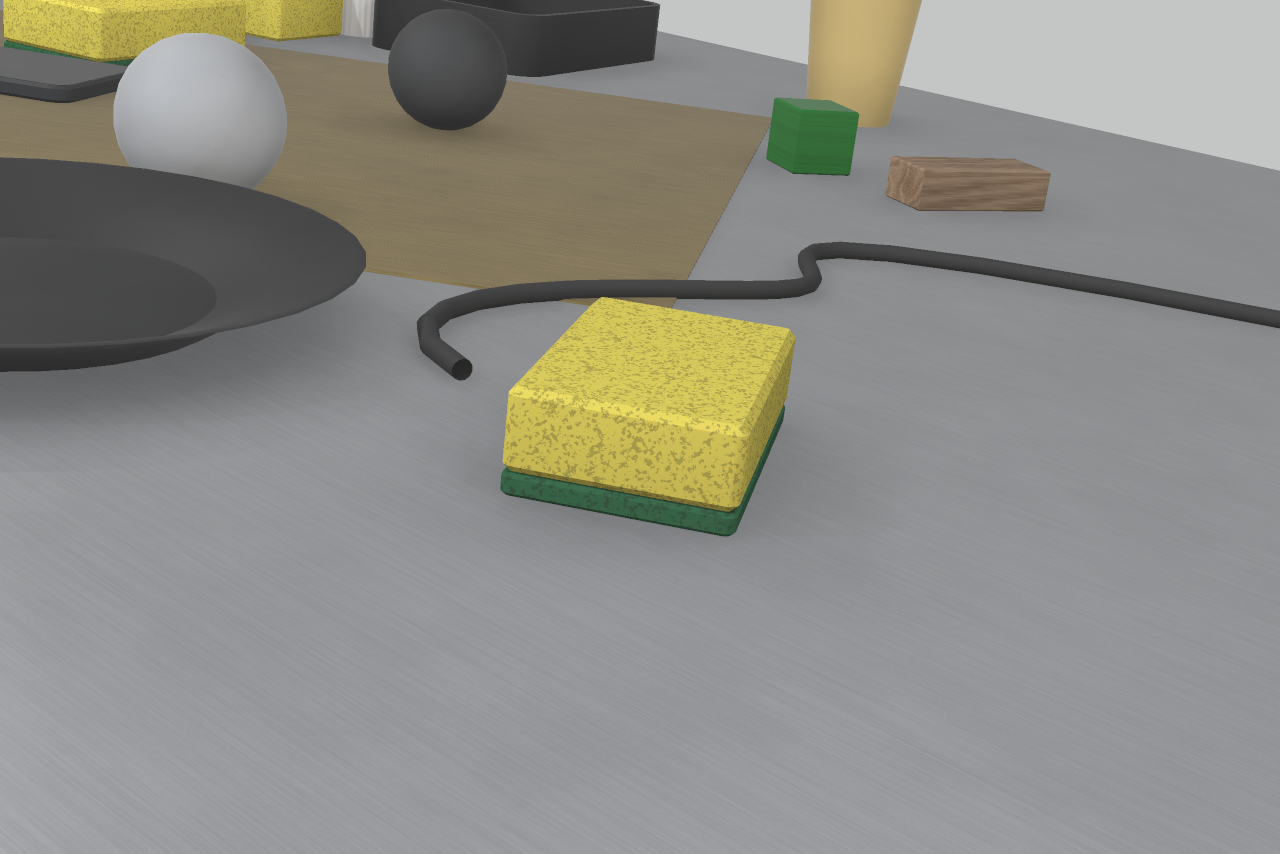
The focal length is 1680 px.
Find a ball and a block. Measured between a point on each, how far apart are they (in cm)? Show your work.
Ball: pixel (447, 69), depth ≈ 77.7 cm
Block: pixel (812, 136), depth ≈ 80.9 cm
Gap across the image ≈ 17.4 cm
Depth gap = 80.9 - 77.7 = 3.2 cm
Straight-line distance = sqrt(gap across the image^2 + depth gap^2) = sqrt(17.4^2 + 3.2^2) = 17.7 cm
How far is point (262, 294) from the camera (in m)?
0.50
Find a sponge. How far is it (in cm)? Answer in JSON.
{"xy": [650, 416], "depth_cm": 39.0}
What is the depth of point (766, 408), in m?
0.42
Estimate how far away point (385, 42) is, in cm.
103.4
